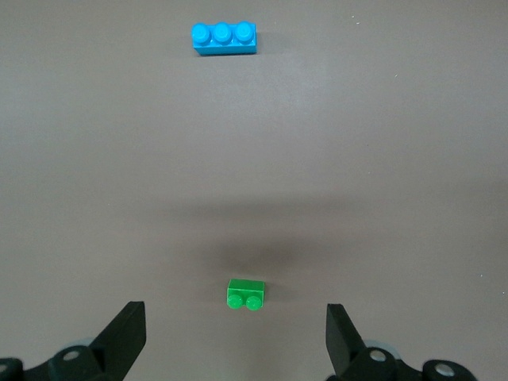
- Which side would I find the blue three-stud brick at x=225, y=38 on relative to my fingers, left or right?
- Left
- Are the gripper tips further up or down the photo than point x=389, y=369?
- Up
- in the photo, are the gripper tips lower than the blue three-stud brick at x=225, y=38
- Yes
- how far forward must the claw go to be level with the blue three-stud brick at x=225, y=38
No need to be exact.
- 308 mm
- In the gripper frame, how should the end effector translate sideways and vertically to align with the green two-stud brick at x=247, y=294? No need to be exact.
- Left 6 mm, down 138 mm
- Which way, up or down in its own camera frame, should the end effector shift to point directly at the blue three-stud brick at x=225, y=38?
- Up
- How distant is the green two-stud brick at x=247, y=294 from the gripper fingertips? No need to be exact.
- 369 mm
